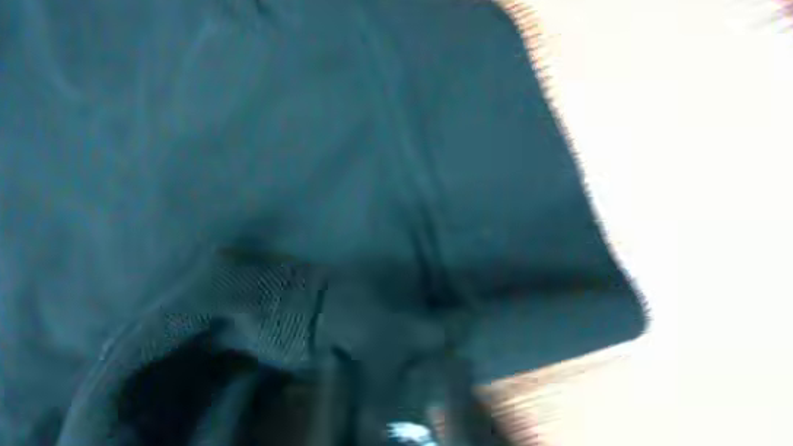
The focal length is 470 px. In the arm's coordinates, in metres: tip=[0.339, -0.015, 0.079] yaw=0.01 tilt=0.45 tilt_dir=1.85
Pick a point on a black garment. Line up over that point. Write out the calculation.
Black garment: pixel (198, 105)
Going straight down, the gripper lands at: (422, 295)
Gap right in the picture ≈ -0.092 m
Gap up in the picture ≈ 0.074 m
Picture right, in the arm's axes = (cos(yaw), sin(yaw)) = (cos(0.01), sin(0.01)) = (1.000, 0.010)
Picture up, in the arm's axes = (-sin(yaw), cos(yaw)) = (-0.010, 1.000)
Move = gap right × picture right + gap up × picture up = -0.092 × (1.000, 0.010) + 0.074 × (-0.010, 1.000) = (-0.093, 0.073) m
Target = tip + move = (0.339, -0.015) + (-0.093, 0.073) = (0.246, 0.058) m
Distance to move = √((-0.093)² + 0.073²) = 0.118 m
Lined up already (within 0.02 m)? 0.118 ≥ 0.02, so no
